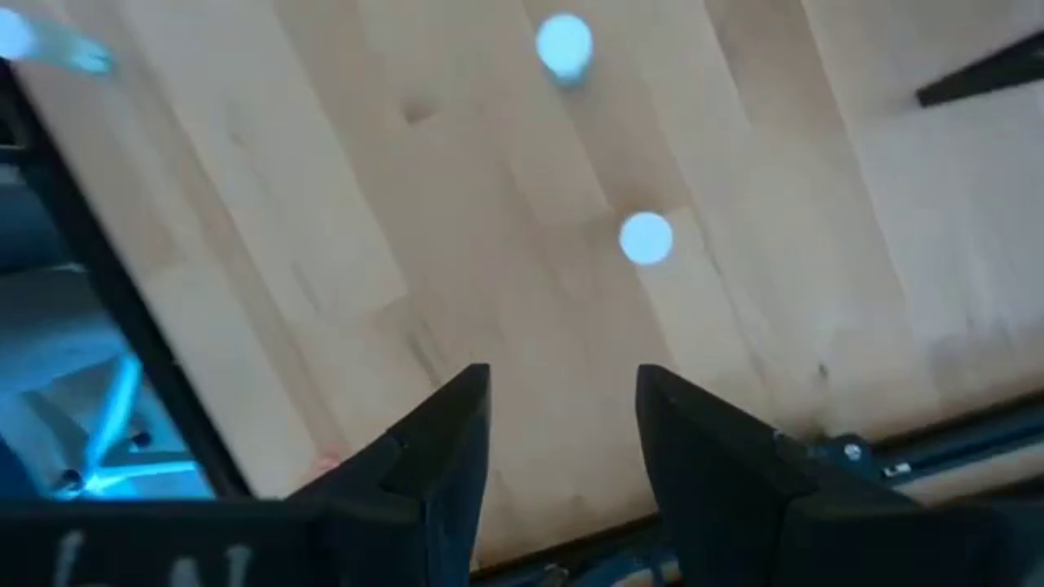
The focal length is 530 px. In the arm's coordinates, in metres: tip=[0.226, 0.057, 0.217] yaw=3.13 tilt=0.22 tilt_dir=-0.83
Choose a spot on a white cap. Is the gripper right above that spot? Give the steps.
White cap: pixel (646, 233)
Where the gripper would land: (591, 250)
Error right in the picture ≈ 0.029 m
Error up in the picture ≈ 0.016 m
Picture right, in the arm's axes = (cos(yaw), sin(yaw)) = (cos(3.13), sin(3.13)) = (-1.000, 0.012)
Picture up, in the arm's axes = (-sin(yaw), cos(yaw)) = (-0.012, -1.000)
Move = error right · picture right + error up · picture up = 0.029 · (-1.000, 0.012) + 0.016 · (-0.012, -1.000) = (-0.029, -0.016) m
Target = tip + move = (0.226, 0.057) + (-0.029, -0.016) = (0.197, 0.041) m
Distance to move = √((-0.029)² + (-0.016)²) = 0.033 m
Lined up (within 0.02 m)? 0.033 ≥ 0.02, so no
